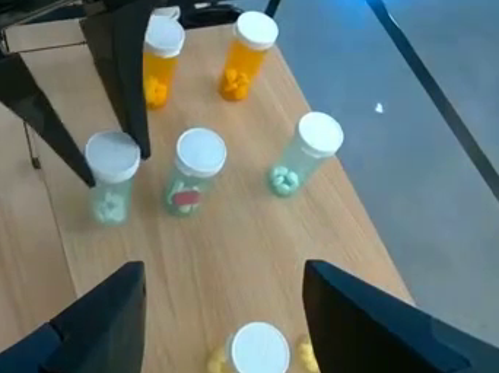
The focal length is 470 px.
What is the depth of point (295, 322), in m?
0.277
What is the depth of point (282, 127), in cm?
33.9
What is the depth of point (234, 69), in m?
0.318
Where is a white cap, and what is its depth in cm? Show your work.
Pixel: (111, 152)
Opposite edges: (86, 157), (139, 157)
Span in the image = 139 - 86 = 53 px
Actual span: about 2.5 cm
Depth = focal length * actual span / span in the image = 470 * 2.5 / 53 = 22.2 cm
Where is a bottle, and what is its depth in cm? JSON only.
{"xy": [254, 29], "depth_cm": 29.1}
